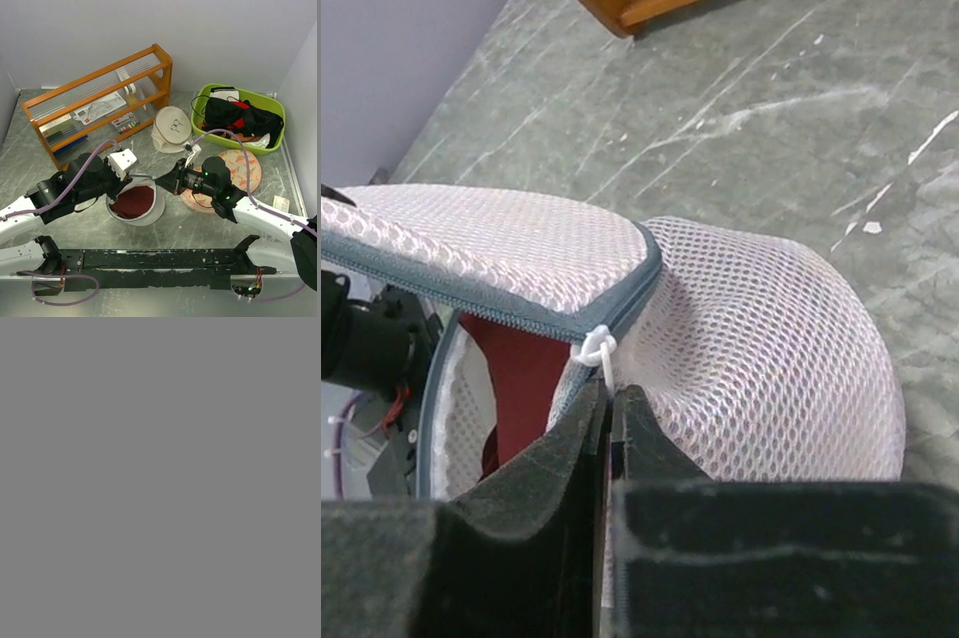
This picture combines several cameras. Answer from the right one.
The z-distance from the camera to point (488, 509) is 2.9 in.
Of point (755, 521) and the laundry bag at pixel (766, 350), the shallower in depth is point (755, 521).
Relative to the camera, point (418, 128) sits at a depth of 26.9 in.
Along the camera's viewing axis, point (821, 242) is 11.8 in out.
